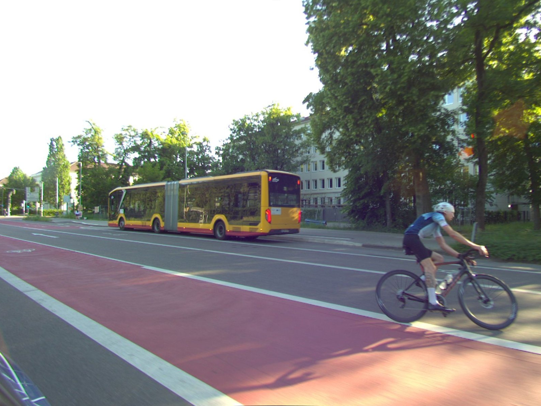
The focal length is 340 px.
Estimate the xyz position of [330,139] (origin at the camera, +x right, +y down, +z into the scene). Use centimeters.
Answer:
(437, -445, 2429)

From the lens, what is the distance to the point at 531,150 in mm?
23106

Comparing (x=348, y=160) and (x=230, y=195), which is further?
(x=348, y=160)

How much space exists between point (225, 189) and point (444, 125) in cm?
1109

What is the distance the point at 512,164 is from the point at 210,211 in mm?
21445

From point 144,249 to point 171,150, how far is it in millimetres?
45548

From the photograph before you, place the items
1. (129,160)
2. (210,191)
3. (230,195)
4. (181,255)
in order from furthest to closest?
1. (129,160)
2. (210,191)
3. (230,195)
4. (181,255)

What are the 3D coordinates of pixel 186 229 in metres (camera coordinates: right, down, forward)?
(-4.75, 1.47, 19.22)

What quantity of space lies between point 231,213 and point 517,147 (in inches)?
826

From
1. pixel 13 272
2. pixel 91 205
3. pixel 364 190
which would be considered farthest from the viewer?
pixel 91 205

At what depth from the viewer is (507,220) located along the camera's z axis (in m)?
36.4

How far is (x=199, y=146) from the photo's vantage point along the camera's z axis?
70.2 meters

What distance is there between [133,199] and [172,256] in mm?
19459

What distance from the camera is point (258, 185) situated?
15.3m

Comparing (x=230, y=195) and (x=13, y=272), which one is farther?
(x=230, y=195)

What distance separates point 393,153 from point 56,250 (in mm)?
15155

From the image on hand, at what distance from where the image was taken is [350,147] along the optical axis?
22678 millimetres

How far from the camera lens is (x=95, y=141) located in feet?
196

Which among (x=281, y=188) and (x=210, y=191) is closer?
(x=281, y=188)

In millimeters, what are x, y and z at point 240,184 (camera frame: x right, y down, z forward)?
(-1395, -859, 15979)

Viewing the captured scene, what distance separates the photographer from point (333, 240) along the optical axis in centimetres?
1601

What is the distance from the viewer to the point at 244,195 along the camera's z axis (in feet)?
63.2

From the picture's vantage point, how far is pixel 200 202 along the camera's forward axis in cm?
2259
